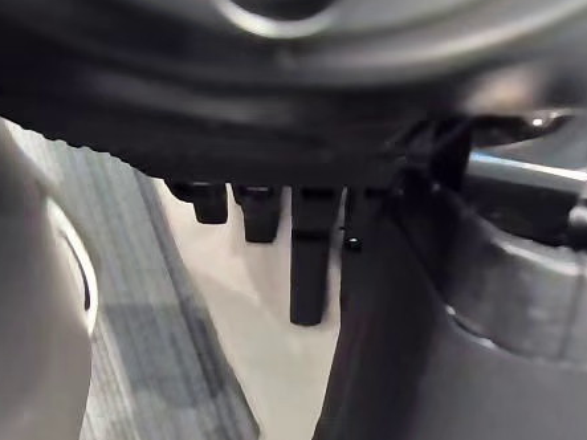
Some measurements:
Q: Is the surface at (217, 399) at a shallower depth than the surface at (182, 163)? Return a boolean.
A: false
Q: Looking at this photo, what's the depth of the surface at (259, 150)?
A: roughly 6.8 centimetres
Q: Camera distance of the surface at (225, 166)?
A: roughly 7.9 centimetres
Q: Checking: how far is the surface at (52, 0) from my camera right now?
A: roughly 5.0 centimetres
